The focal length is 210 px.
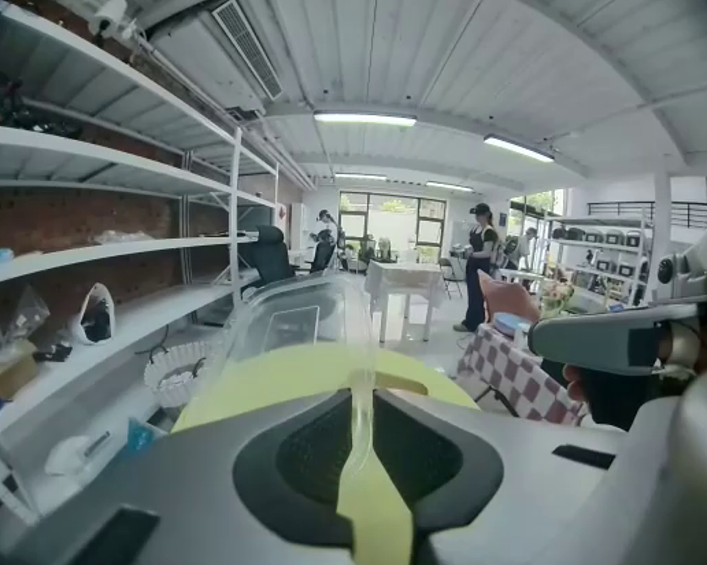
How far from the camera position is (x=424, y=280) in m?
2.064

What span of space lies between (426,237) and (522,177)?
296.2 centimetres

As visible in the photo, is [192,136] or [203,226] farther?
[203,226]

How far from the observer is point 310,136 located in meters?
3.360

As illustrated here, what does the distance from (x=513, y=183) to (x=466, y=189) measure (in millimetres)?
1334

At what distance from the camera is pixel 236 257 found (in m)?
1.746

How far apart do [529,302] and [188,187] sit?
247.0 cm

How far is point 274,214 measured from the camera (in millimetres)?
2615

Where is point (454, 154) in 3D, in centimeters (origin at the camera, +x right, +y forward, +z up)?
(203.8, 361.4, 264.1)

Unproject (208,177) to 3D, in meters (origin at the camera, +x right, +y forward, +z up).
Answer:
(-1.655, 1.970, 1.211)

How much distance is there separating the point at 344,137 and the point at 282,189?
194.6 cm

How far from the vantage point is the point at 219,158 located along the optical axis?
1.813 m

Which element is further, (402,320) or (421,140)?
(421,140)

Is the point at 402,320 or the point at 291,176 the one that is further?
the point at 291,176

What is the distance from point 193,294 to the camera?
1433 mm

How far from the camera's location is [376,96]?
7.060ft

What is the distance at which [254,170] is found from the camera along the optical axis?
2.316 m

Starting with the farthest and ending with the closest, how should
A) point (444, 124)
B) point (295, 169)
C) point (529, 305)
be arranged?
point (295, 169)
point (444, 124)
point (529, 305)

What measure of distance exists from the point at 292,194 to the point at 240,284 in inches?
164.21

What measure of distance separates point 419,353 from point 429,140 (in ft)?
11.792

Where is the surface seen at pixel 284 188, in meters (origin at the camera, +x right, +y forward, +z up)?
(-1.670, 4.660, 2.273)

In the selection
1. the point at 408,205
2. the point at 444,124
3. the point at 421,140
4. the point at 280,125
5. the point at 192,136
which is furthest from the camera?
the point at 408,205

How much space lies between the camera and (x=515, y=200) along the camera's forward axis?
493.9cm
